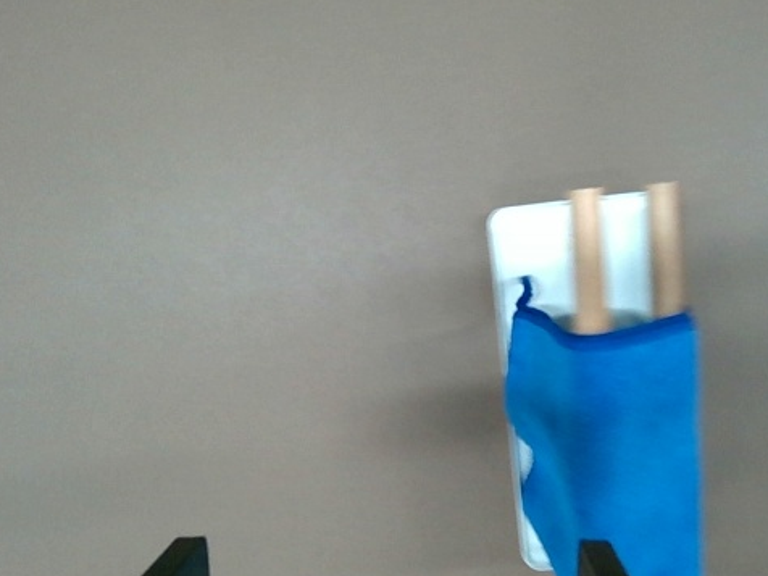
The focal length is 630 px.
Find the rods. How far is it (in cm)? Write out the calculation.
Position in the image: (584, 255)
Opposite edges: (588, 189), (592, 332)
Size in pixels = sqrt((592 - 588)^2 + (332 - 189)^2) = 143 px
Actual size ≈ 6.2 cm
Depth = focal length * actual size / size in pixels = 630 * 6.2 / 143 = 27.3 cm
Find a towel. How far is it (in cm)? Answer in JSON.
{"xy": [613, 433], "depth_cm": 28.8}
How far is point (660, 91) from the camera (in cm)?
38.5
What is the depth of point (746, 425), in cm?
41.1
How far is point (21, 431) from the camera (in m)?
0.439
